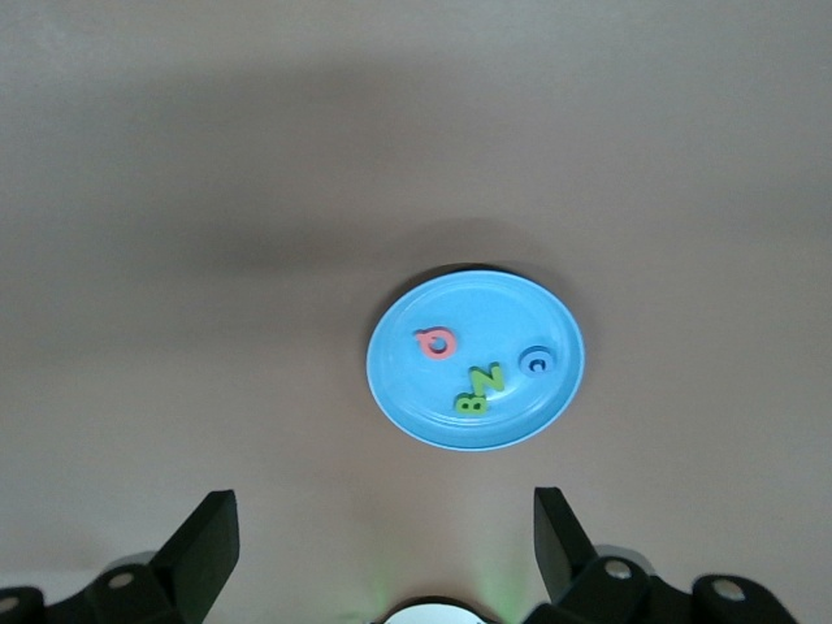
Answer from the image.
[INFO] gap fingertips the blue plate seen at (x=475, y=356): 33 centimetres
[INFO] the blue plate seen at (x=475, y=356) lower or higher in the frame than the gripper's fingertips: higher
